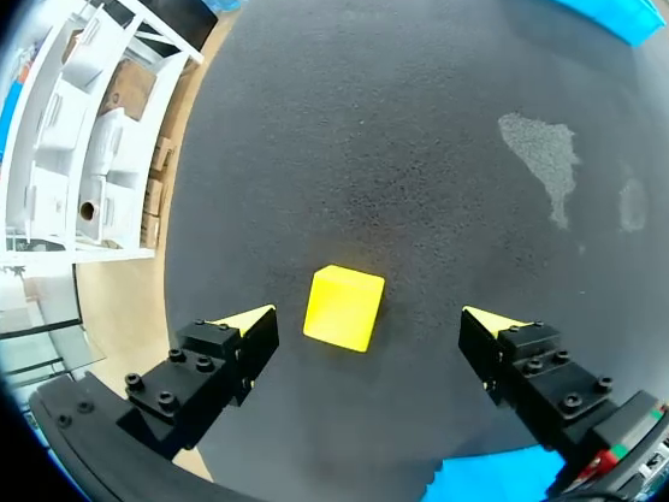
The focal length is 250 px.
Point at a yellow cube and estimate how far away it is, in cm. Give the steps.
Location: (344, 300)
Endpoints: (309, 299), (376, 315)
Size in pixels = sqrt((376 - 309)**2 + (315 - 299)**2) = 69 px
Actual size ~ 3.0 cm
Distance = focal length * actual size / size in pixels = 250 * 3.0 / 69 = 10.9 cm
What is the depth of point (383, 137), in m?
0.135
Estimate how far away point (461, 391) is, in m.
0.121
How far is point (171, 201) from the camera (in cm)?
14.9
